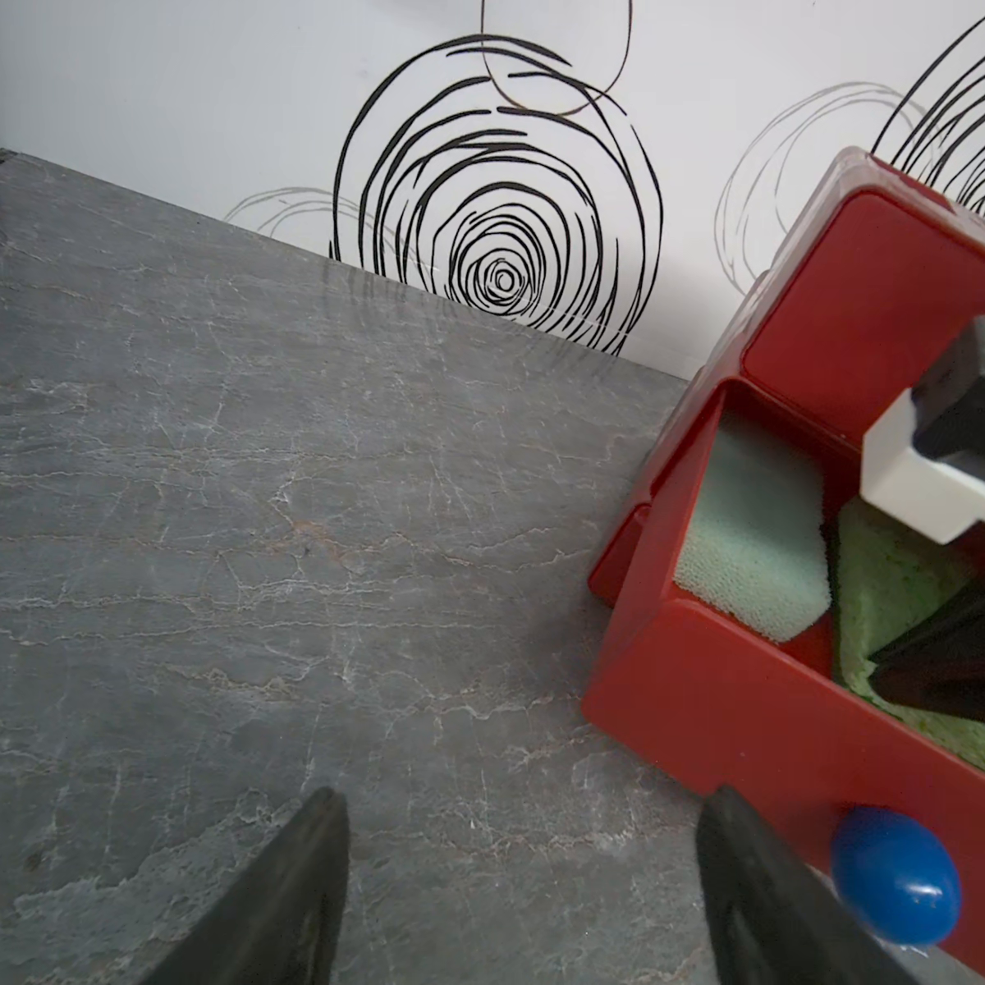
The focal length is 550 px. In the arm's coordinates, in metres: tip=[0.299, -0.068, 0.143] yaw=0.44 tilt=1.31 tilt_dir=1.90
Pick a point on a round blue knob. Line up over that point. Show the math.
Round blue knob: at (895, 873)
Where the gripper would land: (358, 963)
Error right in the picture ≈ 0.107 m
Error up in the picture ≈ 0.004 m
Picture right, in the arm's axes = (cos(yaw), sin(yaw)) = (cos(0.44), sin(0.44)) = (0.905, 0.426)
Picture up, in the arm's axes = (-sin(yaw), cos(yaw)) = (-0.426, 0.905)
Move = error right × picture right + error up × picture up = 0.107 × (0.905, 0.426) + 0.004 × (-0.426, 0.905) = (0.095, 0.049) m
New position = tip + move = (0.299, -0.068) + (0.095, 0.049) = (0.394, -0.019) m
Distance to move = √(0.095² + 0.049²) = 0.107 m
Lined up before moving (within 0.02 m)? 0.107 ≥ 0.02, so no
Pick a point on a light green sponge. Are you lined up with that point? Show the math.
Light green sponge: at (752, 559)
Where the gripper would land: (358, 963)
Error right in the picture ≈ 0.116 m
Error up in the picture ≈ 0.115 m
Picture right, in the arm's axes = (cos(yaw), sin(yaw)) = (cos(0.44), sin(0.44)) = (0.905, 0.426)
Picture up, in the arm's axes = (-sin(yaw), cos(yaw)) = (-0.426, 0.905)
Move = error right × picture right + error up × picture up = 0.116 × (0.905, 0.426) + 0.115 × (-0.426, 0.905) = (0.056, 0.153) m
New position = tip + move = (0.299, -0.068) + (0.056, 0.153) = (0.355, 0.085) m
Distance to move = √(0.056² + 0.153²) = 0.163 m
Lined up (within 0.02 m)? 0.163 ≥ 0.02, so no
